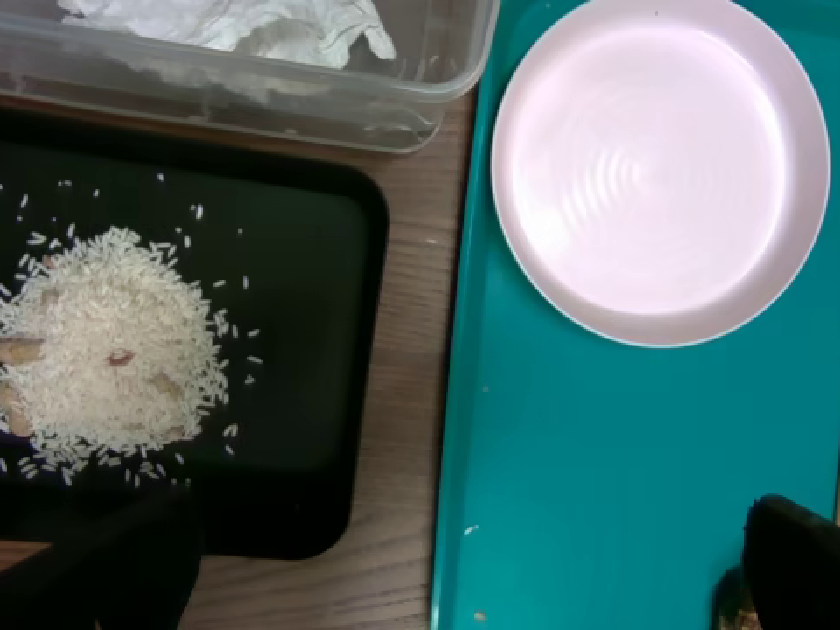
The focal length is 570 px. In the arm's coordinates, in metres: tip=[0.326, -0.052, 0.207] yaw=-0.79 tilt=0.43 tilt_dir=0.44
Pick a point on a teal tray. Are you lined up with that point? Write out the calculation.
Teal tray: at (620, 445)
Going straight down, the gripper lands at: (414, 357)
Error right in the image: about 0.117 m
Error up in the image: about -0.051 m
Image right, in the arm's axes = (cos(yaw), sin(yaw)) = (cos(-0.79), sin(-0.79)) = (0.704, -0.710)
Image up, in the arm's axes = (-sin(yaw), cos(yaw)) = (0.710, 0.704)
Move = error right * image right + error up * image up = 0.117 * (0.704, -0.710) + (-0.051) * (0.710, 0.704) = (0.046, -0.119) m
Goal = tip + move = (0.326, -0.052) + (0.046, -0.119) = (0.372, -0.171) m
Length of the move = sqrt(0.046^2 + (-0.119)^2) = 0.128 m
Lined up (within 0.02 m)? 0.128 >= 0.02, so no
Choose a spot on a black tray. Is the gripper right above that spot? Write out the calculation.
Black tray: at (308, 210)
Going straight down, the gripper lands at: (414, 357)
Error right in the image: about -0.053 m
Error up in the image: about 0.075 m
Image right, in the arm's axes = (cos(yaw), sin(yaw)) = (cos(-0.79), sin(-0.79)) = (0.704, -0.710)
Image up, in the arm's axes = (-sin(yaw), cos(yaw)) = (0.710, 0.704)
Move = error right * image right + error up * image up = -0.053 * (0.704, -0.710) + 0.075 * (0.710, 0.704) = (0.016, 0.090) m
Goal = tip + move = (0.326, -0.052) + (0.016, 0.090) = (0.342, 0.038) m
Length of the move = sqrt(0.016^2 + 0.090^2) = 0.091 m
Lined up (within 0.02 m)? 0.091 >= 0.02, so no
